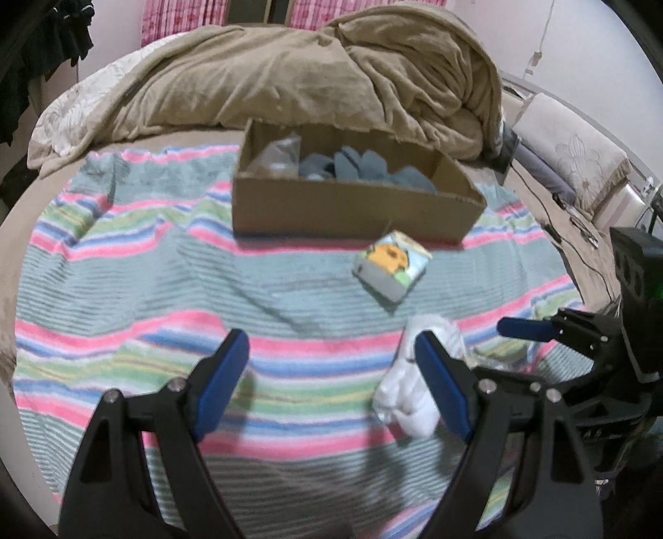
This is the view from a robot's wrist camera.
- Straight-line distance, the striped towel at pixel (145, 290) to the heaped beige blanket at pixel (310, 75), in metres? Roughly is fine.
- 0.46m
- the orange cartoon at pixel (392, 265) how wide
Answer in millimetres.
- 47mm
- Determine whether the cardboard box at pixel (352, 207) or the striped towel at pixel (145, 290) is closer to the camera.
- the striped towel
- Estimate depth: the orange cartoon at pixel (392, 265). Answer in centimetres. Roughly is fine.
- 19cm
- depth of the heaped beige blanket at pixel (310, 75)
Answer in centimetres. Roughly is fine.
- 38cm
